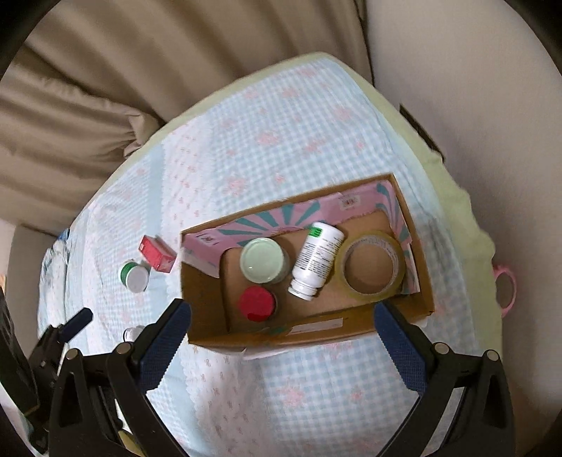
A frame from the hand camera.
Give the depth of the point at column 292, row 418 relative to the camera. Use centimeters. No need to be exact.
25
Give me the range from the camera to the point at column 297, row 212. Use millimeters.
275
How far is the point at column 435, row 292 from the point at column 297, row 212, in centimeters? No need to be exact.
22
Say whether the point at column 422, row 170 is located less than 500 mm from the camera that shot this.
yes
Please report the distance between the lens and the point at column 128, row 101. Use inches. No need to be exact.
19
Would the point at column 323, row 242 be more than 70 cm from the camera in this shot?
no
